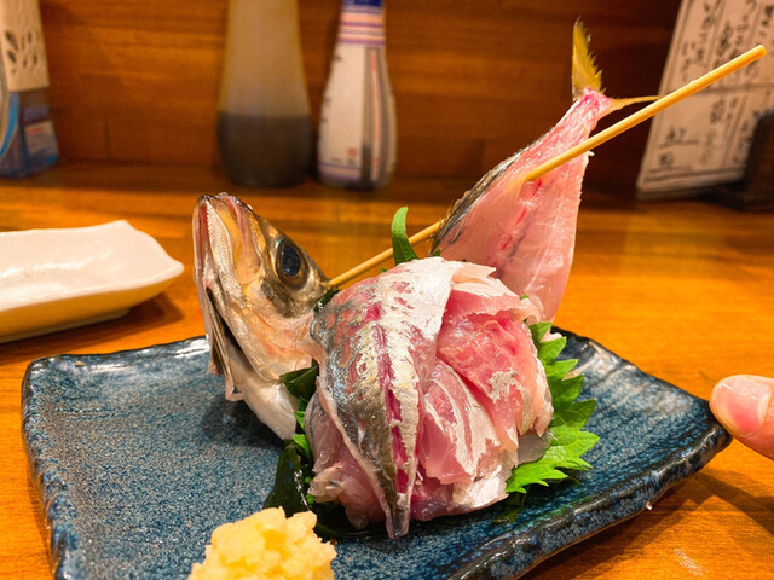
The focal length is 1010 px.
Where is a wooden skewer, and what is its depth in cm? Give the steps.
Location: (584, 146)
Endpoints: (334, 284), (762, 48)
Size in pixels = √((762 − 334)² + (284 − 48)²) = 489 px
Physical size ≈ 13.9 cm
Depth = focal length × physical size / size in pixels = 1010 × 13.9 / 489 = 28.7 cm
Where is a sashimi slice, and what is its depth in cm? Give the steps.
Location: (382, 372)
Endpoints: (390, 271), (390, 534)
Size in pixels = 534 − 271 = 263 px
Physical size ≈ 6.8 cm
Depth = focal length × physical size / size in pixels = 1010 × 6.8 / 263 = 26.1 cm
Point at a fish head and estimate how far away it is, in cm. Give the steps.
Location: (252, 293)
Endpoints: (230, 196), (259, 413)
Size in pixels = √((259 − 230)² + (413 − 196)²) = 219 px
Physical size ≈ 6.4 cm
Depth = focal length × physical size / size in pixels = 1010 × 6.4 / 219 = 29.5 cm
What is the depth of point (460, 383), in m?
0.270
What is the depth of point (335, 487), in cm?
25.7
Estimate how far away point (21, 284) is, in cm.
39.3
